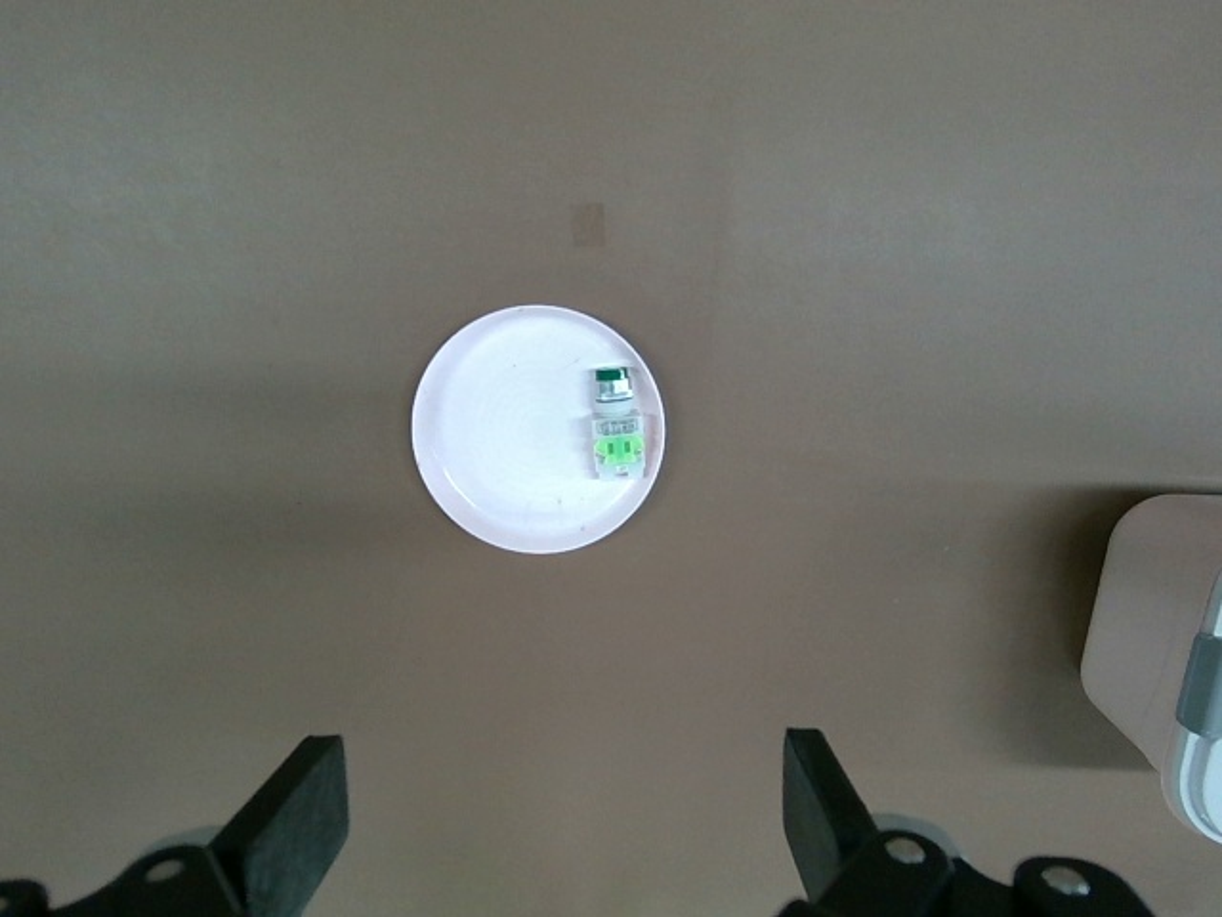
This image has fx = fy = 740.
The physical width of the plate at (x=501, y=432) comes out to 18.8 centimetres.
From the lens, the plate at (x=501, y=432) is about 55.5 centimetres away.
